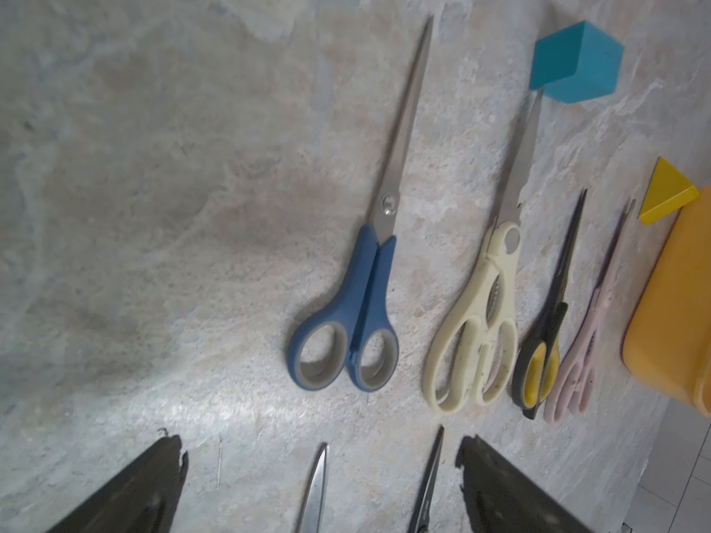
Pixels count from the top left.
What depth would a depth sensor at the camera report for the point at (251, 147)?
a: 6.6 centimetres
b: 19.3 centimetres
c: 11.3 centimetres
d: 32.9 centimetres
c
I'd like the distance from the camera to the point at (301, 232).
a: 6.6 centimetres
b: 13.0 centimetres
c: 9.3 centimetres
b
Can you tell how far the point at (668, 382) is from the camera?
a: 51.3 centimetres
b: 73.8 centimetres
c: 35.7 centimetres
c
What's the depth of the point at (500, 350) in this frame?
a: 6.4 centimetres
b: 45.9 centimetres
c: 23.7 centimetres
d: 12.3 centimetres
c
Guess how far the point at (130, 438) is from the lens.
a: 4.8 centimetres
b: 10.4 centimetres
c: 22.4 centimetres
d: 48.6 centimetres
b
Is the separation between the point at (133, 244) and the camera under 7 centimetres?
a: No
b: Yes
a
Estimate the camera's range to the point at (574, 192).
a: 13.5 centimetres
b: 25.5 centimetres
b
